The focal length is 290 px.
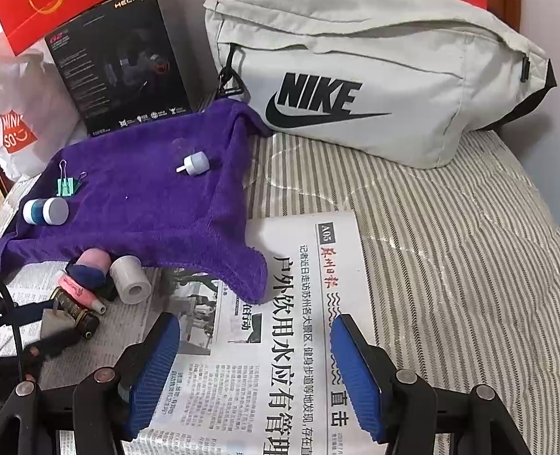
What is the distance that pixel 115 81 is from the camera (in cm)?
36.4

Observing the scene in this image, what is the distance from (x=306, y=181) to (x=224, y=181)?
0.290 feet

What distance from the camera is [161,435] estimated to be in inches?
5.54

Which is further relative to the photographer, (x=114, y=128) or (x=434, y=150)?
(x=114, y=128)

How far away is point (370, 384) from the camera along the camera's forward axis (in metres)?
0.073

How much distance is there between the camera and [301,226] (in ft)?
0.810

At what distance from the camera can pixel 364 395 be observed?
7.6 cm

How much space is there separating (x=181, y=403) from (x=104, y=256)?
0.150 m

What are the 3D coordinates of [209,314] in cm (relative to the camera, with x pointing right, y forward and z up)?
(-5.3, 20.9, -6.6)

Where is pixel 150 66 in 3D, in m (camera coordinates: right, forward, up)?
(-0.188, 0.355, 0.246)

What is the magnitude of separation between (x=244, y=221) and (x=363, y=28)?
0.747 ft

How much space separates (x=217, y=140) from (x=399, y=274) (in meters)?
0.255

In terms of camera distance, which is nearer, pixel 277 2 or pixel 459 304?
pixel 459 304

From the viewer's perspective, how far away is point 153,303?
0.219m

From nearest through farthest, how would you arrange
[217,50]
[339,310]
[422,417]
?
1. [422,417]
2. [339,310]
3. [217,50]

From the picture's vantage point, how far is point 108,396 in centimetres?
5.8

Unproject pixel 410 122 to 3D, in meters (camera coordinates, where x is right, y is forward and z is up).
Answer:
(0.129, 0.250, 0.103)

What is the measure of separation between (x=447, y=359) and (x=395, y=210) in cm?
14.2

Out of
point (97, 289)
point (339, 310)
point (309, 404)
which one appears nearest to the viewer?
point (309, 404)

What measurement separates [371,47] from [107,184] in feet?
1.162

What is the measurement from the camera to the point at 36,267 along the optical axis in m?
0.260

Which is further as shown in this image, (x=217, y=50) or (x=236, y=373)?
(x=217, y=50)

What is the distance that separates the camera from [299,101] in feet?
0.955
